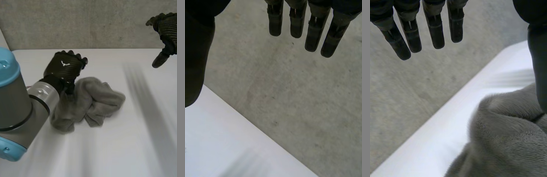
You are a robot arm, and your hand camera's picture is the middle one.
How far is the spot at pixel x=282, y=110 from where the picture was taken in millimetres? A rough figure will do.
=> 674 millimeters
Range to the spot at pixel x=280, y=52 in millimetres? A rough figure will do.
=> 670 millimeters
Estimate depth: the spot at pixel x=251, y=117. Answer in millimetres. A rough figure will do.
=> 718 millimeters
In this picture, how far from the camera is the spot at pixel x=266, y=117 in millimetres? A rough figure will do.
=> 696 millimeters
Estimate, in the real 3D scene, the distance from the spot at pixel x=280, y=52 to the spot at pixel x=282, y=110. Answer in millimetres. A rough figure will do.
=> 267 millimeters
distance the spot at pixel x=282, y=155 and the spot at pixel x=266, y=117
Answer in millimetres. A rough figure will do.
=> 184 millimeters
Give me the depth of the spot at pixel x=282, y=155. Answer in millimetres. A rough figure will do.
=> 617 millimeters
